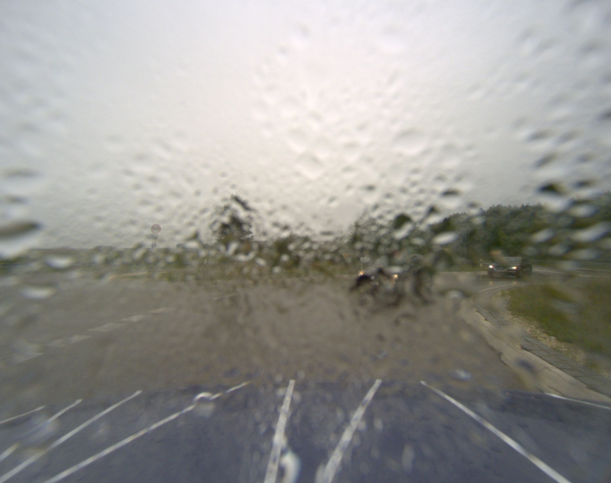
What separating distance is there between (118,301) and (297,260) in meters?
13.5

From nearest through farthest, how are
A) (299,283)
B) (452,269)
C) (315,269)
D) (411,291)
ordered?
1. (411,291)
2. (299,283)
3. (315,269)
4. (452,269)

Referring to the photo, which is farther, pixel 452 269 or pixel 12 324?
pixel 452 269

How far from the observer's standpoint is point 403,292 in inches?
361

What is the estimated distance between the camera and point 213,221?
66.1 feet

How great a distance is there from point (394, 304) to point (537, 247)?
250 feet

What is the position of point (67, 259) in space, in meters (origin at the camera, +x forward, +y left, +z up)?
(22.67, 22.22, -1.66)

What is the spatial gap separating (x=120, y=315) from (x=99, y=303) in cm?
238

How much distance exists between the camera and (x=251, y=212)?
65.0ft

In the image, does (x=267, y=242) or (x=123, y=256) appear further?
(x=123, y=256)

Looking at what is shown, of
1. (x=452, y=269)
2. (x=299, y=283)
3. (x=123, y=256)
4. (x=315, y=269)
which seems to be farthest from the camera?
(x=123, y=256)

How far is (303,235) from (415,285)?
16.2 meters

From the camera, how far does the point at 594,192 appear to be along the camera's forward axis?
49.0 metres

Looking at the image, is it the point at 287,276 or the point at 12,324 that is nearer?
the point at 12,324

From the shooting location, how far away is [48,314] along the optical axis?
6.63 metres

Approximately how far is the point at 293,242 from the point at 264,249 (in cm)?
441

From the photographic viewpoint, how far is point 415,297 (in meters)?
9.44

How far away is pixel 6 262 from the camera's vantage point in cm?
1866

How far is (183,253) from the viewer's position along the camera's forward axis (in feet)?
105

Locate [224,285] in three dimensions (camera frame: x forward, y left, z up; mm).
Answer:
(12372, 4034, -2185)

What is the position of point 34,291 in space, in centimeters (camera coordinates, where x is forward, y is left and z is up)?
(1073, 1211, -221)

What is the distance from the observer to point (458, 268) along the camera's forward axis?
23485mm

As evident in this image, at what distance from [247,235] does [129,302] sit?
39.2 feet
